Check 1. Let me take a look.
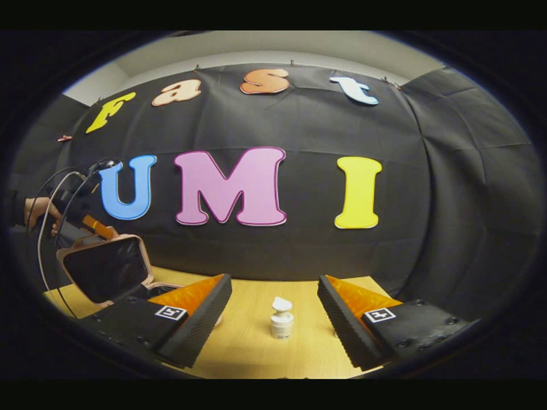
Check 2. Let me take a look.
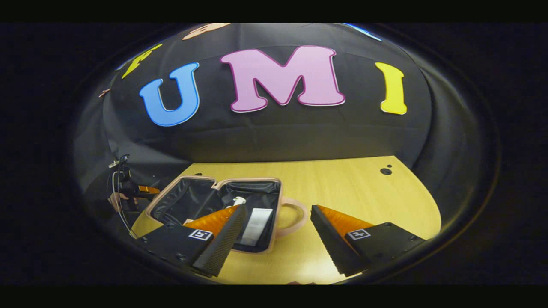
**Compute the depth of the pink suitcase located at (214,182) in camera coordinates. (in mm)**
446 mm.

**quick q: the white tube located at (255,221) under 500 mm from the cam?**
Yep.

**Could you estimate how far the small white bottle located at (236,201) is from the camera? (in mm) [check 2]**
399 mm.

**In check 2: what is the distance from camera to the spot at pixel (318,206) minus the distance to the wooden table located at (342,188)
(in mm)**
-262 mm.

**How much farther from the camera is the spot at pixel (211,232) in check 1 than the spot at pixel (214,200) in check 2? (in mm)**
196 mm.

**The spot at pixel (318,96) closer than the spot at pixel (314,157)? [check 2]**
Yep.

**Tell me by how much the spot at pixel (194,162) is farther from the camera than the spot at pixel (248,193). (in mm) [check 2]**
253 mm.

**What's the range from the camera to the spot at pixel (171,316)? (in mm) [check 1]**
56 mm.

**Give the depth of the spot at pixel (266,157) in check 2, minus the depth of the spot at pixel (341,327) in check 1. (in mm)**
520 mm.

